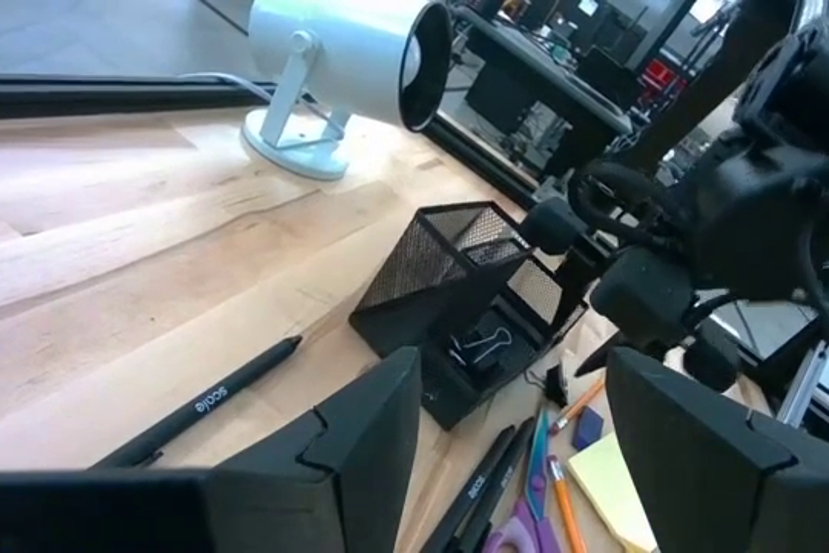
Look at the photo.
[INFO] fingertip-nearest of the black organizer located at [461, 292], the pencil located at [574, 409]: The black organizer
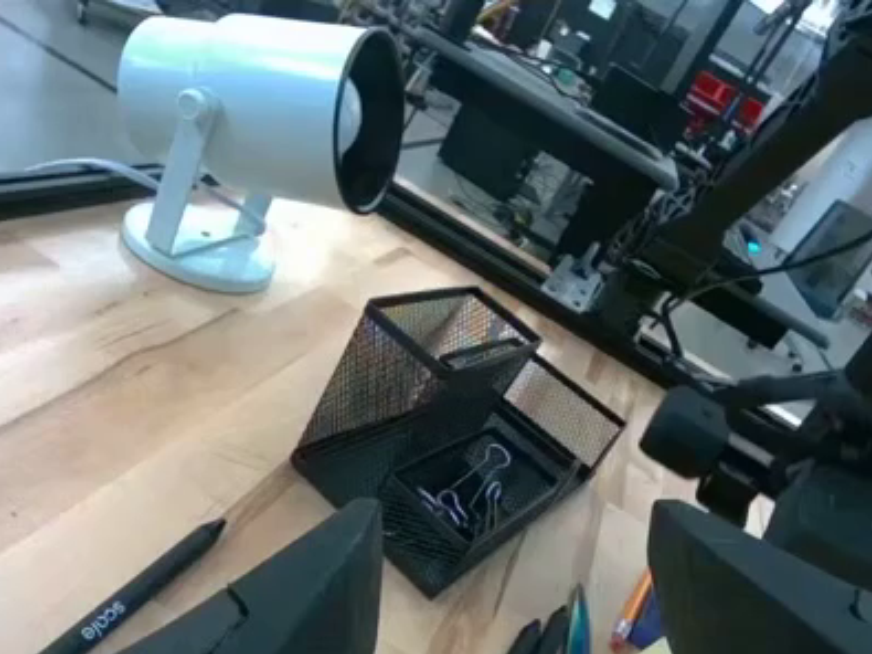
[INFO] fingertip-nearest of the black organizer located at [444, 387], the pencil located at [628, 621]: The black organizer
